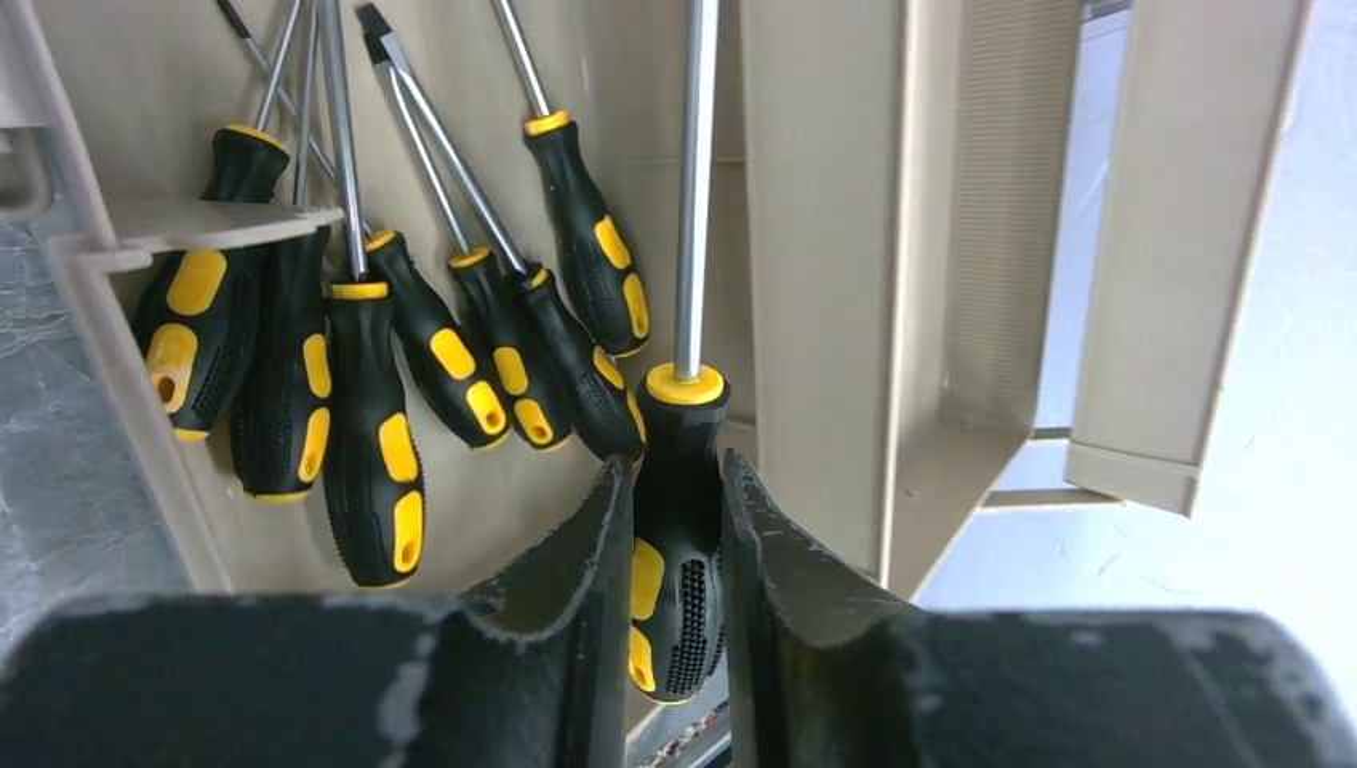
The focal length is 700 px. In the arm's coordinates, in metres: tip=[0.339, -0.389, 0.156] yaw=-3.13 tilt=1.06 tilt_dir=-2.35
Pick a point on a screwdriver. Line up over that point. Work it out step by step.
Screwdriver: at (600, 279)
Where the gripper would land: (398, 398)
Gap right in the image ≈ 0.091 m
Gap up in the image ≈ 0.032 m
Image right, in the arm's axes = (cos(yaw), sin(yaw)) = (cos(-3.13), sin(-3.13)) = (-1.000, -0.012)
Image up, in the arm's axes = (-sin(yaw), cos(yaw)) = (0.012, -1.000)
Move = gap right × image right + gap up × image up = 0.091 × (-1.000, -0.012) + 0.032 × (0.012, -1.000) = (-0.091, -0.033) m
Goal = tip + move = (0.339, -0.389) + (-0.091, -0.033) = (0.248, -0.422) m
Length of the move = √((-0.091)² + (-0.033)²) = 0.097 m
Lined up to begin with (within 0.02 m)? 0.097 ≥ 0.02, so no
